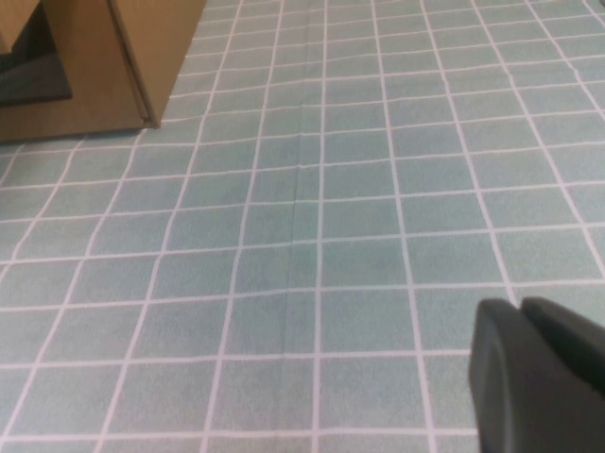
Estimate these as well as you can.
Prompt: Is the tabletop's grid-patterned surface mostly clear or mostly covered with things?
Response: Mostly clear

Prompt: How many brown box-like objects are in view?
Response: One

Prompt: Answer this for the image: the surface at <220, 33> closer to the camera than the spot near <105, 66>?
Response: nope

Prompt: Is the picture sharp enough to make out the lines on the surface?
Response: Yes, the image is a little soft, but the pale lines are easy to see.

